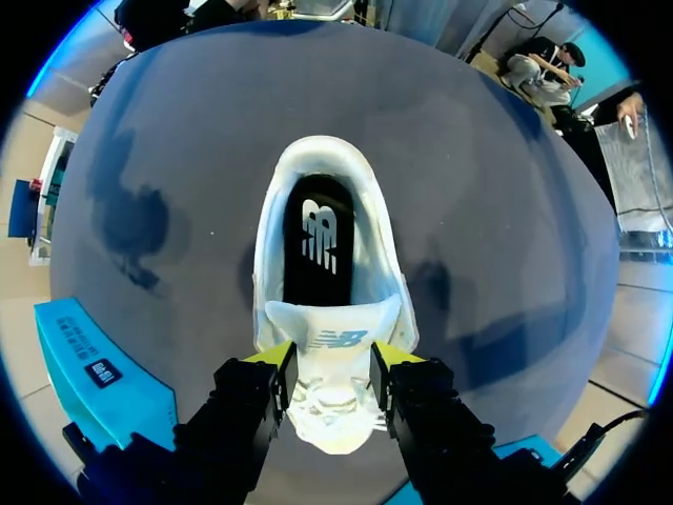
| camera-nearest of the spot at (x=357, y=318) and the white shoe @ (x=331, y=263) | the spot at (x=357, y=318) |
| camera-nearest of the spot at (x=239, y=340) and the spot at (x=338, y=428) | the spot at (x=338, y=428) |
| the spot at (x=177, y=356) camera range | 21.9 cm |
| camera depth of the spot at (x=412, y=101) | 21.8 cm |
